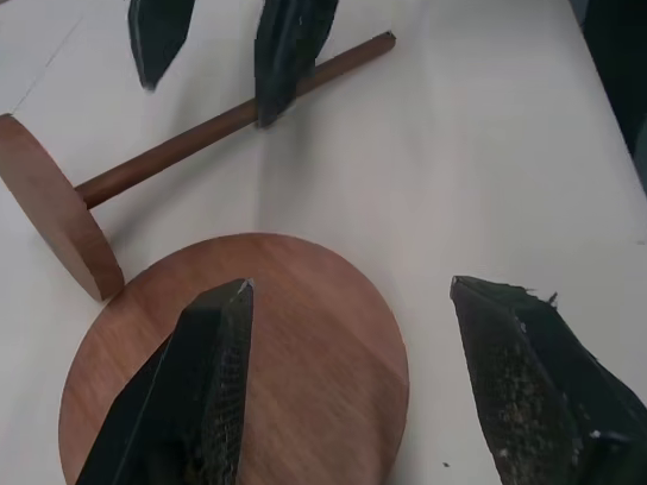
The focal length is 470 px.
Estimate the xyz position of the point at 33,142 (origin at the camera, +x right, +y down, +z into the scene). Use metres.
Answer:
(-0.115, -0.040, 0.183)

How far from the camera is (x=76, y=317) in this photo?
0.217 metres

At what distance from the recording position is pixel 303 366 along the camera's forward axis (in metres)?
0.182

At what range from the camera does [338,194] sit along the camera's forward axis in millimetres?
245

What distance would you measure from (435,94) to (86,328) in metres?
0.232

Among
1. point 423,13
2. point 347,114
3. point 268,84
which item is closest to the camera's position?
point 268,84

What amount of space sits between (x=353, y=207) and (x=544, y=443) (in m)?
0.181

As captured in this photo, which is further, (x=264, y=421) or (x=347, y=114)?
(x=347, y=114)

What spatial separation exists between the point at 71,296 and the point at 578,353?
22.5 centimetres

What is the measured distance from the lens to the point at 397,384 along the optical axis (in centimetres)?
17.4

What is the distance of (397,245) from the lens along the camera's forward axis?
22.3cm

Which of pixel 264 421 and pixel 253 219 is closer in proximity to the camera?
pixel 264 421

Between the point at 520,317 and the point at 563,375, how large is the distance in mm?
12

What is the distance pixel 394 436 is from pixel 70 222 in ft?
0.476

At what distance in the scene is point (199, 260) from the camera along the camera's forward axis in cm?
21.7

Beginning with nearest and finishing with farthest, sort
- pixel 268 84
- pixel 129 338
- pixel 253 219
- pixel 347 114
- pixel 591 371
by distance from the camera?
1. pixel 591 371
2. pixel 268 84
3. pixel 129 338
4. pixel 253 219
5. pixel 347 114

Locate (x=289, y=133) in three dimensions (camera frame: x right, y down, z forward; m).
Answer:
(-0.020, -0.064, 0.278)

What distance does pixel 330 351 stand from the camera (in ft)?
0.607

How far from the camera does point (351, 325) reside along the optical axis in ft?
0.625

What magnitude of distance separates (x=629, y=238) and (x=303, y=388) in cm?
16.3

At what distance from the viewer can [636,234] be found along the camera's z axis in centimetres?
21.4

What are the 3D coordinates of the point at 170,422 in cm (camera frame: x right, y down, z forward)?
(-2.0, 2.3, 6.0)
